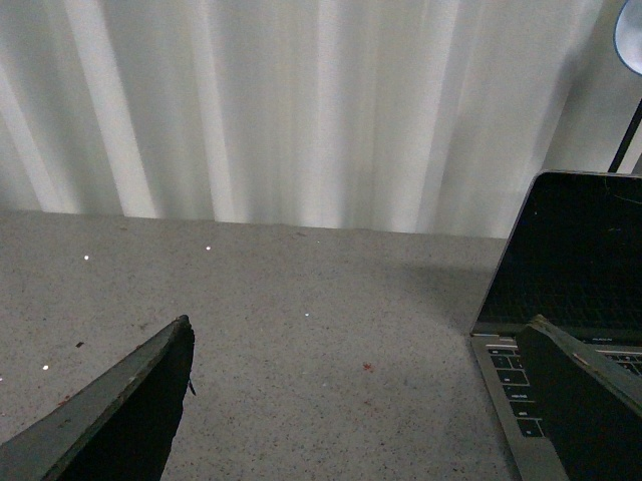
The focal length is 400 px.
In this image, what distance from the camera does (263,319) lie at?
46.8cm

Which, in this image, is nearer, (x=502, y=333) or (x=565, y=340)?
(x=565, y=340)

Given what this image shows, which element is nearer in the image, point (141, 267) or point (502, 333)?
point (502, 333)

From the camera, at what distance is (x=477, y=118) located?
0.575 m

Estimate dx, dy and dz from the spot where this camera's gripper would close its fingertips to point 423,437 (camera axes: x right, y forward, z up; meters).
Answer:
(0.080, 0.243, -0.144)

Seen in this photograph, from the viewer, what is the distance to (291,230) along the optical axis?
65.3 cm

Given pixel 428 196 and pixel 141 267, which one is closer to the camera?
pixel 141 267

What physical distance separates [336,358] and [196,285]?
0.702 feet

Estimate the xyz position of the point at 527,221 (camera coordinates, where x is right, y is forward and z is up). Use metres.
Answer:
(0.182, 0.351, 0.022)

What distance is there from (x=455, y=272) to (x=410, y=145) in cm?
19.1

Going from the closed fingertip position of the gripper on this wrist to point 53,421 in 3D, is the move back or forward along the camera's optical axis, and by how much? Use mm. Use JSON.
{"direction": "back", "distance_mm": 38}

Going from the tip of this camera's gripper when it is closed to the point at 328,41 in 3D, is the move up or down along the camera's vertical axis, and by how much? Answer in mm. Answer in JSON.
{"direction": "up", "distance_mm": 283}

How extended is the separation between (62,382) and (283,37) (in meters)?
0.475

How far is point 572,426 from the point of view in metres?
0.082

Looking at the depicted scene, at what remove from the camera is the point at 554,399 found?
0.087m

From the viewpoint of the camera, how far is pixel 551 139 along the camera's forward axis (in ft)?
1.868

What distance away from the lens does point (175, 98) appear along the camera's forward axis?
0.589 m

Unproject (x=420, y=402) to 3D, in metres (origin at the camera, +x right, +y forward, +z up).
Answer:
(0.094, 0.376, -0.147)

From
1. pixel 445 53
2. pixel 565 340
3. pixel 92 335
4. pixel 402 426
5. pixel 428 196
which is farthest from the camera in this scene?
pixel 428 196

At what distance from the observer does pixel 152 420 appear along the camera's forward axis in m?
0.079

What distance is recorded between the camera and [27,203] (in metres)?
0.685

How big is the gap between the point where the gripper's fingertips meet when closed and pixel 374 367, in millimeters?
330

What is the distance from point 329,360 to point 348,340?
37 mm

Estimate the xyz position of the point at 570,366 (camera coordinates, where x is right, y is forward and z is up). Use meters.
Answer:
(0.052, 0.082, -0.025)

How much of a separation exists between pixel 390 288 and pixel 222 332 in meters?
0.222

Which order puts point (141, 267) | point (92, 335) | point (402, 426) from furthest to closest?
point (141, 267), point (92, 335), point (402, 426)

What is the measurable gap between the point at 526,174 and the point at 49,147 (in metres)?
0.724
